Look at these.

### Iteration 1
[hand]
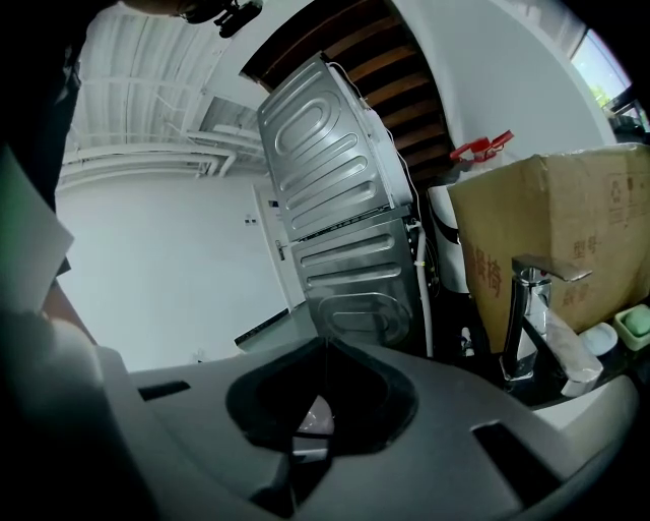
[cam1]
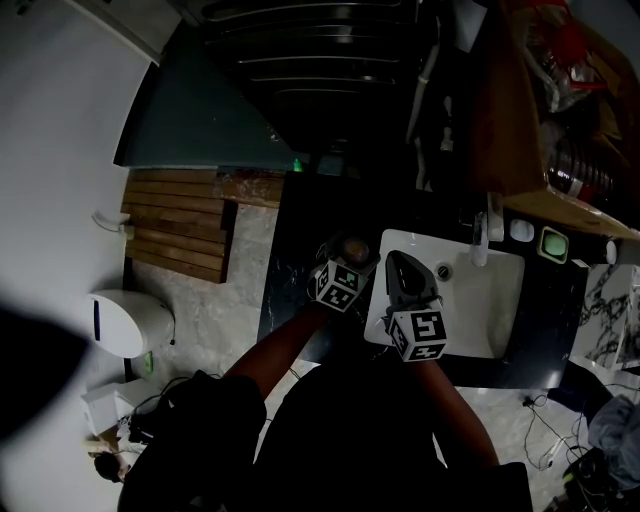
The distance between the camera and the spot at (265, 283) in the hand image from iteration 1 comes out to 204.8 cm.

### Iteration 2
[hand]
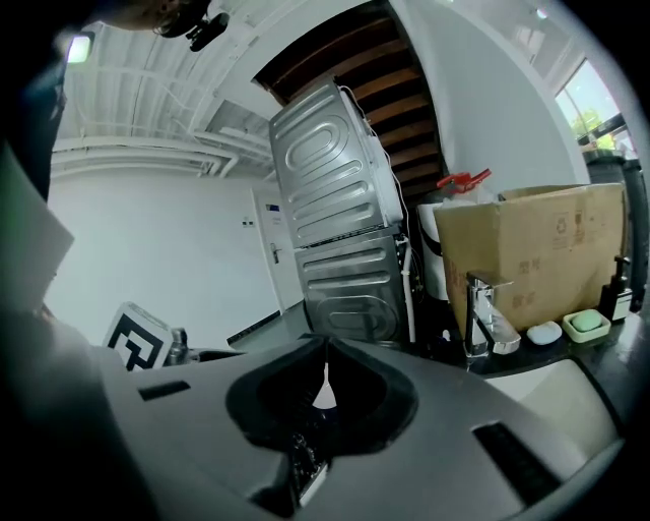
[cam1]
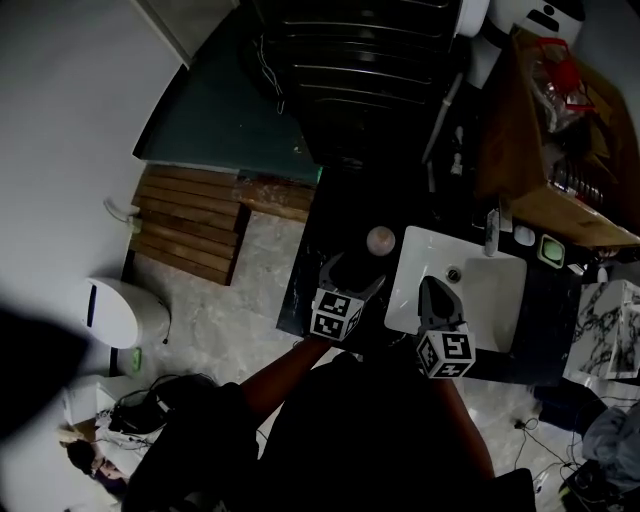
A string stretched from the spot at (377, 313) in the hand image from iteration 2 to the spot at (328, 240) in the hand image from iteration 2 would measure 37.8 cm.
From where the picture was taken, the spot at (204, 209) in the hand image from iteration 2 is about 155.7 cm away.
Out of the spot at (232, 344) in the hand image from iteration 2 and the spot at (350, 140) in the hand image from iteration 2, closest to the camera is the spot at (350, 140) in the hand image from iteration 2.
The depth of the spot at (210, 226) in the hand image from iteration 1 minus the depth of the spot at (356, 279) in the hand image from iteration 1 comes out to 103.4 cm.
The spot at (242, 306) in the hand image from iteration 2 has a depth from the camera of 182.7 cm.
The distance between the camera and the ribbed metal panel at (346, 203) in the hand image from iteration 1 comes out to 50.3 cm.
